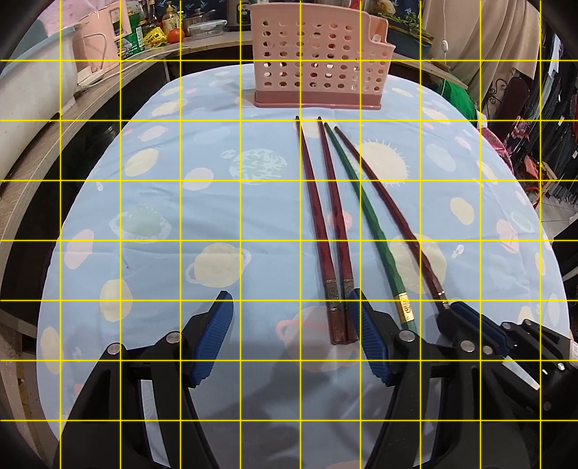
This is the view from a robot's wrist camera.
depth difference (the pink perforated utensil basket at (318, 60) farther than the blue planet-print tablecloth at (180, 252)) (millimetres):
59
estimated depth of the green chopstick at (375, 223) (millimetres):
160
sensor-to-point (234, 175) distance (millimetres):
185
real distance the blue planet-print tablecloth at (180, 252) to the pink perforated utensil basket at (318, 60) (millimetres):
254
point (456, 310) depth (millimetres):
114
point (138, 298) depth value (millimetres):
125
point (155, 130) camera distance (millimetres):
233
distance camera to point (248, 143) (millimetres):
211
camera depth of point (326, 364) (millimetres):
112
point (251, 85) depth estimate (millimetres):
304
